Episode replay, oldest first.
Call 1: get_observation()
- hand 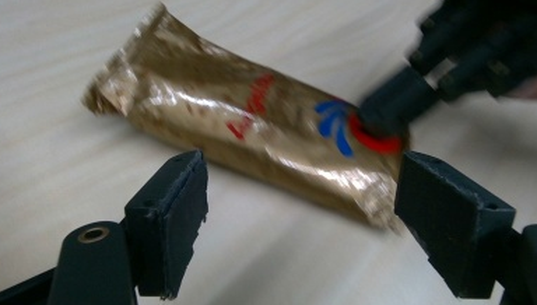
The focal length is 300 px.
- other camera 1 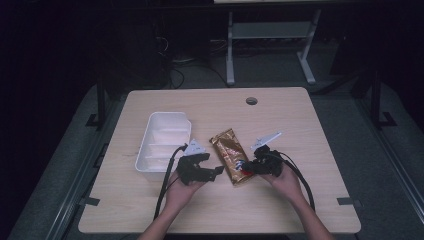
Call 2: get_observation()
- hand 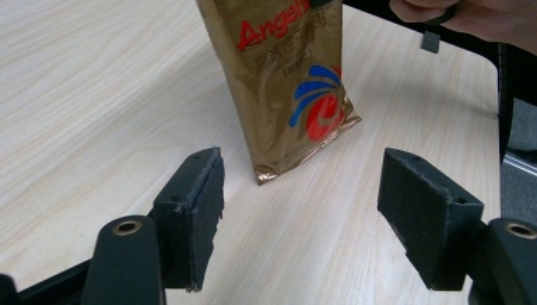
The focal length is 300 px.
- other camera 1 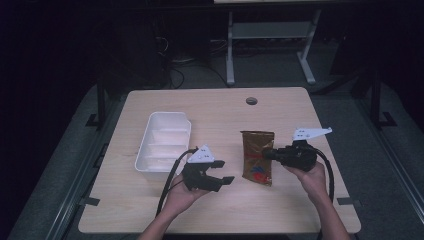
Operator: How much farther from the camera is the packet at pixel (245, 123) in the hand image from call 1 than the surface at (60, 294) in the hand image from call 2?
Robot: 109 millimetres
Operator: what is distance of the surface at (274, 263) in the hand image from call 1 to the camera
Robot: ~154 millimetres
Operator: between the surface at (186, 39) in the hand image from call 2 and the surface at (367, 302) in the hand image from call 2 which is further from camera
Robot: The surface at (186, 39) in the hand image from call 2
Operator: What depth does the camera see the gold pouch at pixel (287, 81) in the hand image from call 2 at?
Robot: ~176 millimetres
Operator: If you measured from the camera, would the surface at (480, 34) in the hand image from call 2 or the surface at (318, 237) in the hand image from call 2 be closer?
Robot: The surface at (318, 237) in the hand image from call 2
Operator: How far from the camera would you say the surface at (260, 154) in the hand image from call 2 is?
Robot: ~196 millimetres
